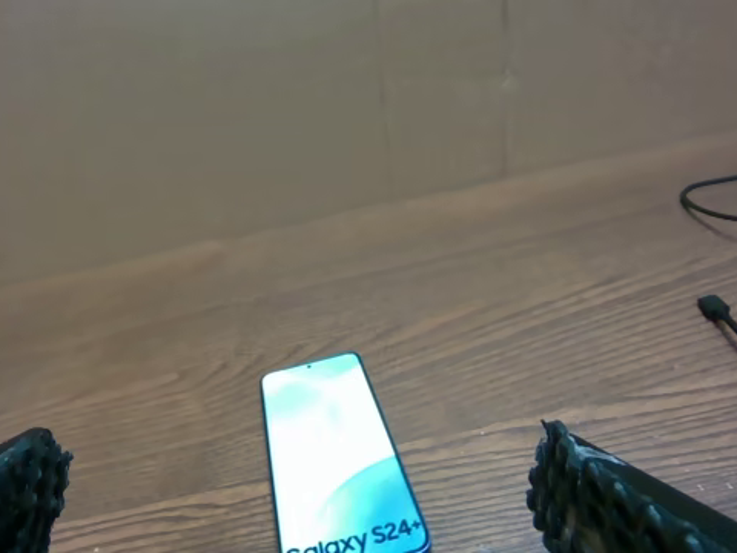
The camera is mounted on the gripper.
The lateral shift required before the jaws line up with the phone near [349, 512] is 2.4 cm to the right.
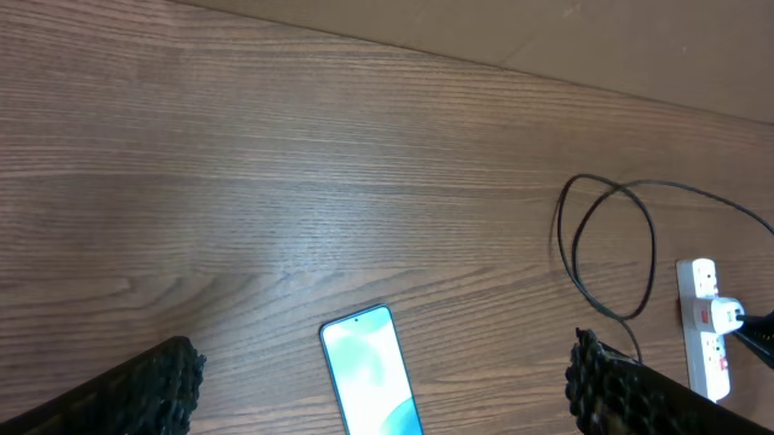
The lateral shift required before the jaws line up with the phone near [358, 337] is 2.9 cm to the left.
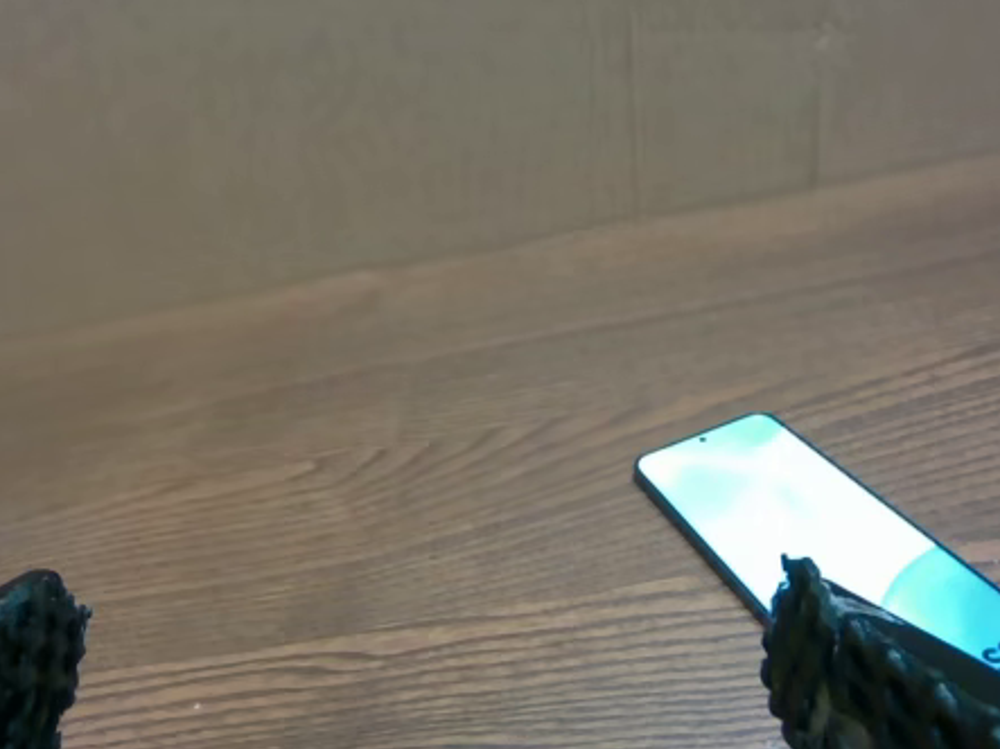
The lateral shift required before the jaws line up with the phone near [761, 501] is 14.0 cm to the right.
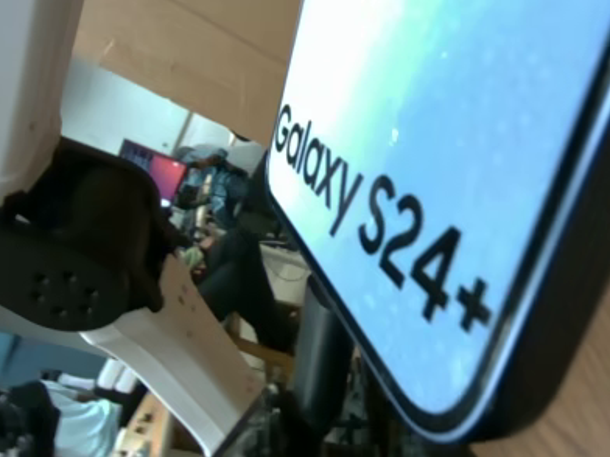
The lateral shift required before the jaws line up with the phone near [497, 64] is 1.2 cm to the right.
